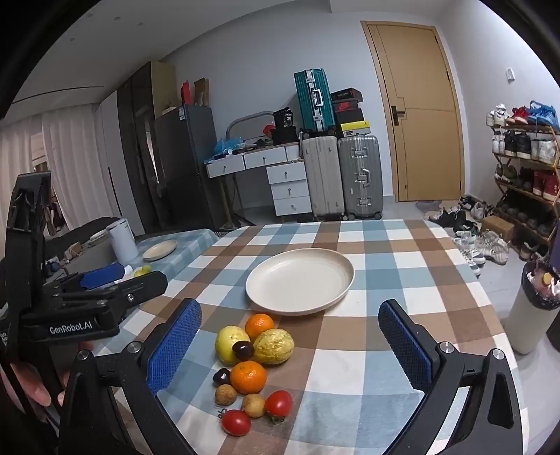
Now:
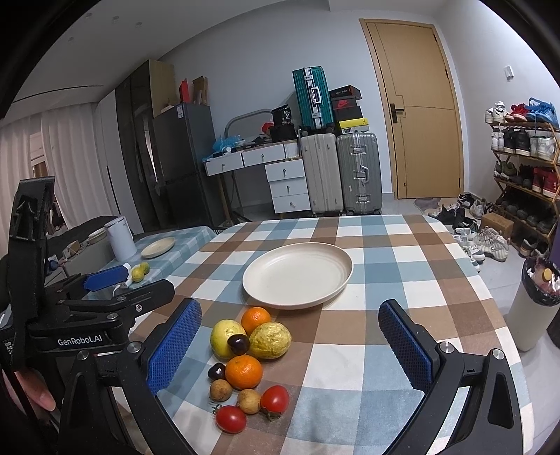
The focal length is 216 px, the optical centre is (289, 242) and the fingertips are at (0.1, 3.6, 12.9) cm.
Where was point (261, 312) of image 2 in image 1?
[265, 319]
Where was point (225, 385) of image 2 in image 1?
[230, 390]
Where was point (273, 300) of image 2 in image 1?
[276, 306]
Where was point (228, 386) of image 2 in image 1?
[233, 391]
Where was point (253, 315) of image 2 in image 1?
[257, 321]
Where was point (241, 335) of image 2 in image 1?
[246, 341]
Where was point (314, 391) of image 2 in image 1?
[316, 395]
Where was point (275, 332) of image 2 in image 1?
[278, 338]
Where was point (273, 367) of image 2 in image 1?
[277, 372]
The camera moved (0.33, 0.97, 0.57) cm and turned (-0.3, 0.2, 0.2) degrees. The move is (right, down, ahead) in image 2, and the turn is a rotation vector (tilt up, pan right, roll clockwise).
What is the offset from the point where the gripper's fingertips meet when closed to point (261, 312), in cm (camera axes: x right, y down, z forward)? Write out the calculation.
In image 1: (265, 319)
Lens distortion: small
Without the rotation = (265, 319) rotated by (0.3, -0.2, -0.2) degrees = (265, 318)
Disparity in y = 318 - 312 = 6 px, too small to triangulate
Depth by eye ~ 27.6 cm
Right of the camera ~ -3.7 cm
Down from the camera ~ 9.4 cm
From the fingertips = (right, down, depth) - fingertips = (-3.7, 9.4, 27.6) - (0.1, 3.6, 12.9) = (-3.8, 5.8, 14.7) cm
Would the fingertips close on that exact spot? no
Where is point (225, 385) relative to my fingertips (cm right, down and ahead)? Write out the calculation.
In image 1: (230, 390)
Lens distortion: too large to triangulate
Depth by eye ~ 19.0 cm
Right of the camera ~ -7.1 cm
Down from the camera ~ 15.8 cm
From the fingertips = (right, down, depth) - fingertips = (-7.1, 15.8, 19.0) - (0.1, 3.6, 12.9) = (-7.2, 12.2, 6.1) cm
Would the fingertips close on that exact spot? no
